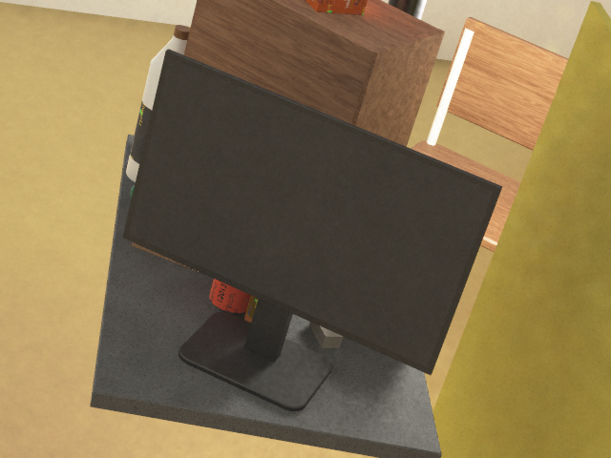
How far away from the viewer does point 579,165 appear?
8.493ft

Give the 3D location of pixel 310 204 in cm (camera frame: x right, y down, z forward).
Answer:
(0.8, -3.6, 206.5)

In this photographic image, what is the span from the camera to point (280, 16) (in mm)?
2291

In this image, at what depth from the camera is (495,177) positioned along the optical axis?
391.6cm

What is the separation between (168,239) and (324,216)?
273 mm

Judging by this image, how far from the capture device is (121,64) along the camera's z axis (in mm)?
5043

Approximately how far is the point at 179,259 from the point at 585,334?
0.728 meters

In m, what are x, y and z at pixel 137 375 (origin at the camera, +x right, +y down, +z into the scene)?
(-0.255, 0.223, 2.104)

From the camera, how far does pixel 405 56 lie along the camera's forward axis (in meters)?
2.297

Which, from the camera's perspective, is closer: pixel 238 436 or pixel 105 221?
pixel 238 436

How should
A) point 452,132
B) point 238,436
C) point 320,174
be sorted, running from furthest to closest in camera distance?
point 452,132 > point 238,436 > point 320,174

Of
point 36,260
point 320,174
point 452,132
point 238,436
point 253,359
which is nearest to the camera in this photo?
point 320,174

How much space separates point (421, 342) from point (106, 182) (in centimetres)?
233.3

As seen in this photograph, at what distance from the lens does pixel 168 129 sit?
2.105 m

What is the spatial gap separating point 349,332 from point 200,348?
0.246 meters

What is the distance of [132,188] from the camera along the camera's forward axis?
8.330ft

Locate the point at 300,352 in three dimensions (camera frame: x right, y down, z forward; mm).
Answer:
(-9, 202, 2254)

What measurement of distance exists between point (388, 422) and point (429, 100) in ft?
11.363

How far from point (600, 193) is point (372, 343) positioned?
23.29 inches

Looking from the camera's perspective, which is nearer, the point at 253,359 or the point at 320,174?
the point at 320,174

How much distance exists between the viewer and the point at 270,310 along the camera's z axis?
7.135 ft

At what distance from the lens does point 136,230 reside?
219.7cm
